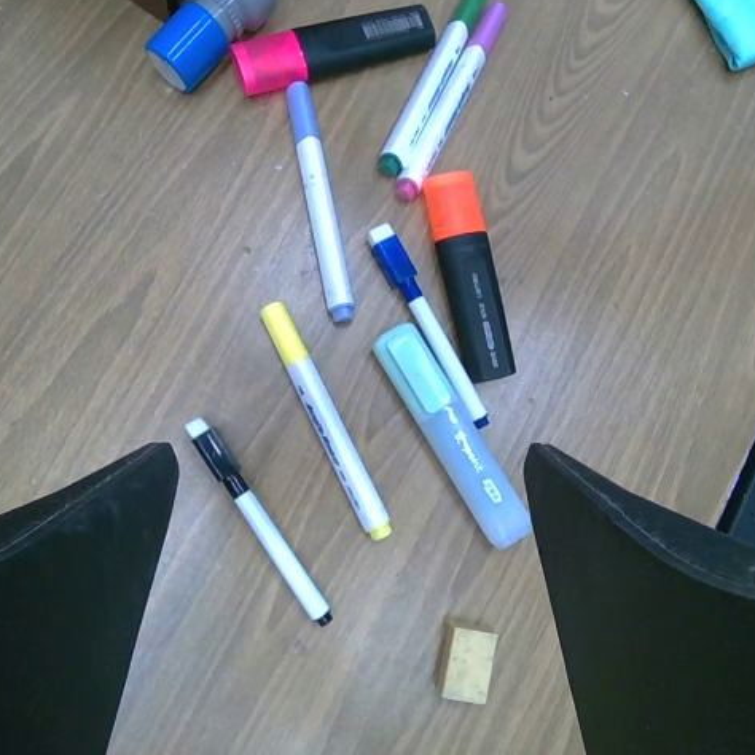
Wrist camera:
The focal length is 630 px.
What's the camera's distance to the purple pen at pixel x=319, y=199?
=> about 30.9 centimeters
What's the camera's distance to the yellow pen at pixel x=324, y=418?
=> about 29.4 centimeters
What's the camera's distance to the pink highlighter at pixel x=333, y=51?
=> about 31.1 centimeters
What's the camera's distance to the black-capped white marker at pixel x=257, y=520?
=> about 28.4 centimeters
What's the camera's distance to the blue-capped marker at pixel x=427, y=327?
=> about 30.8 centimeters
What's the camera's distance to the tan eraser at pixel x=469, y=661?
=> about 28.7 centimeters
